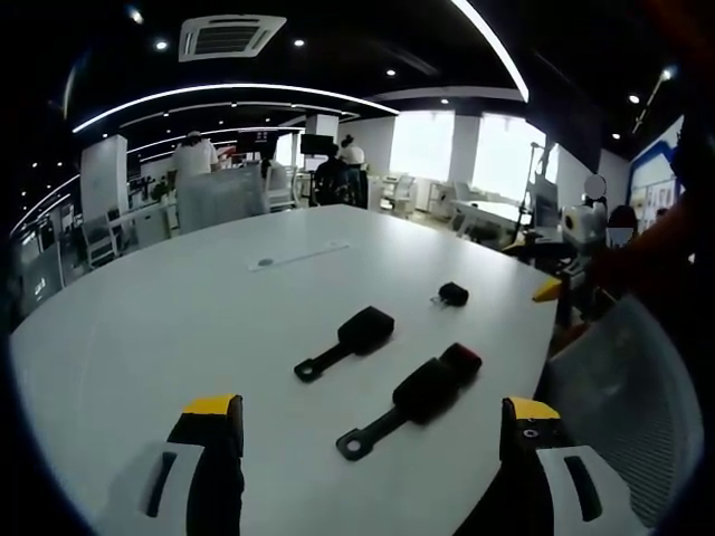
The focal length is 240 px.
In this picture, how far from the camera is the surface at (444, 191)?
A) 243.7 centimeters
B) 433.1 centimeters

B

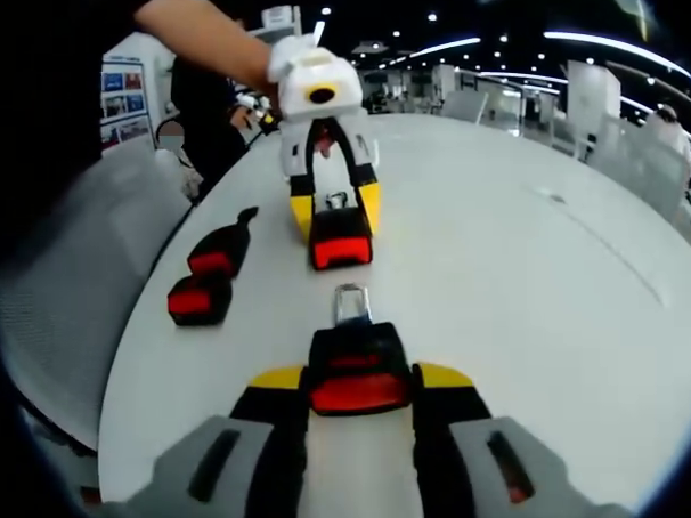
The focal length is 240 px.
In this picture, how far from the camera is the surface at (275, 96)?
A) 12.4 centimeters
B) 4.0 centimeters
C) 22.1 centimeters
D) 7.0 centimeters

C

